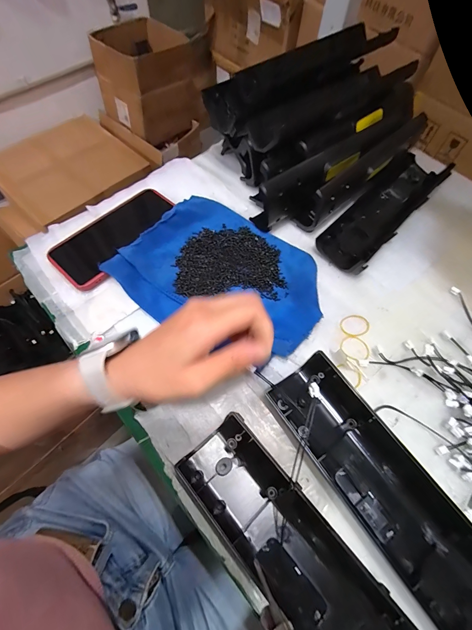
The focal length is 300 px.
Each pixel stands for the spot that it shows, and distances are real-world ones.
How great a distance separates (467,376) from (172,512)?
1.377 feet

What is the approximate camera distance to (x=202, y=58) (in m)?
1.348

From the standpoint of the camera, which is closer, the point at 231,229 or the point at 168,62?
the point at 231,229

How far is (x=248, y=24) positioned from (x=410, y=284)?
1.398 metres

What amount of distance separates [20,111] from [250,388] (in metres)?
1.624

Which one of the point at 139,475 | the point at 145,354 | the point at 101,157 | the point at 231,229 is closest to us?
the point at 145,354

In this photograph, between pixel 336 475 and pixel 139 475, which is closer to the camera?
pixel 336 475

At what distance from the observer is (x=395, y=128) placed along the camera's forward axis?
0.394m

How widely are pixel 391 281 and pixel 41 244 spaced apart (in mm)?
441

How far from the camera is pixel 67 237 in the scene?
0.371m

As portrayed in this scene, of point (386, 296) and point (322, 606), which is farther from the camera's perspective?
point (386, 296)

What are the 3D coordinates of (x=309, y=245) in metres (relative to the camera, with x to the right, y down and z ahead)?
(0.097, -0.091, 0.391)

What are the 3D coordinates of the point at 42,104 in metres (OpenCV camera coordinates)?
(-0.837, -0.910, 1.285)

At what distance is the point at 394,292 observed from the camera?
1.194 feet

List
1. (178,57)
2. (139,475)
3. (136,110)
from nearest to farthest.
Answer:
1. (139,475)
2. (178,57)
3. (136,110)

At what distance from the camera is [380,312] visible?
0.351 meters

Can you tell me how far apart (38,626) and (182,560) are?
0.268m

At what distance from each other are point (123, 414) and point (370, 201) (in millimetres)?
410

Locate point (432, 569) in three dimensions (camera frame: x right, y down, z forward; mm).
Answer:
(156, 202, 236)

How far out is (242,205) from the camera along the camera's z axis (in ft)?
1.395

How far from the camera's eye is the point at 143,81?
1206 millimetres

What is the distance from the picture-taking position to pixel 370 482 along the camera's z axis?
0.879ft

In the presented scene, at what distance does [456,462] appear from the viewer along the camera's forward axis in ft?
0.899
